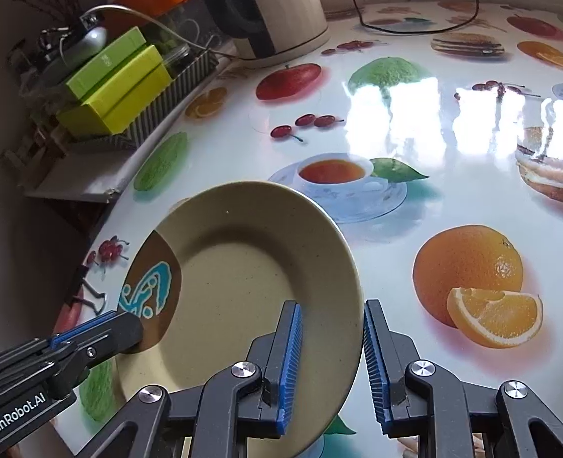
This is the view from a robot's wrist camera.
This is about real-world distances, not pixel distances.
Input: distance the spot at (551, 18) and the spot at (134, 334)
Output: Approximately 25.9in.
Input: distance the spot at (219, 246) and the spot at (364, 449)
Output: Approximately 5.1in.
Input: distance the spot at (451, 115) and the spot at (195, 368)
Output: Approximately 10.1in.
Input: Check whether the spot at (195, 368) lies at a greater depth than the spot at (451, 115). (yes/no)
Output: No.
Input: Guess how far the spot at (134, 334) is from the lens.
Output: Approximately 5.9in.
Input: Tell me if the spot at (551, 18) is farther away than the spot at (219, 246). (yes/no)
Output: Yes.
